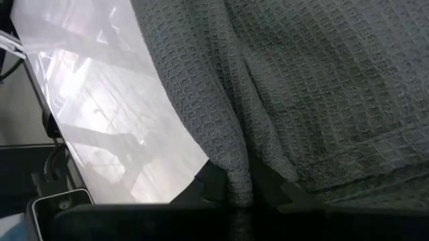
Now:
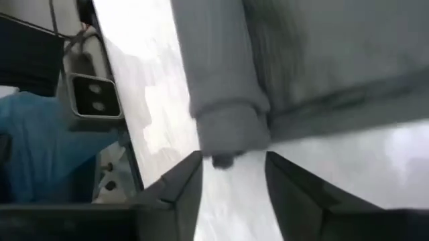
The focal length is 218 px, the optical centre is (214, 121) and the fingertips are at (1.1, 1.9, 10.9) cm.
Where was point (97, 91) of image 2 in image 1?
[67, 206]
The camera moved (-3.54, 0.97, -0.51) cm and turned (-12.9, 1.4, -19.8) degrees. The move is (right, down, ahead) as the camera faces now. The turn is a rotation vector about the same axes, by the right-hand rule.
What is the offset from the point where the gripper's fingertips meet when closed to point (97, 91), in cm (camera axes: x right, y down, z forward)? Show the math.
Same point in image 1: (67, 206)
Lens distortion: small
With the camera's turn undone = (67, 206) rotated by (12.9, -1.4, 19.8) degrees = (53, 102)
Parallax in x = 53 - 97 = -44 px
Pixels from centre = 53 - 214 = -161 px
Depth = (focal length * move right - pixels from centre * move ahead) / parallax = (218 * (-3.54) - (-161) * (-0.51)) / (-44) = (-771.72 - 82.11) / (-44) = -853.83 / (-44) = 19.4 cm
Right of the camera = (x - centre x) * depth / focal length = (97 - 214) * 19.4 / 218 = -10.4 cm
Down from the camera = (y - centre y) * depth / focal length = (91 - 121) * 19.4 / 218 = -2.7 cm
Offset = (right, down, depth) - fingertips = (-10.4, -2.7, 19.4) - (1.1, 1.9, 10.9) = (-11.5, -4.6, 8.5) cm
If I closed now, would that point be between the fingertips? no
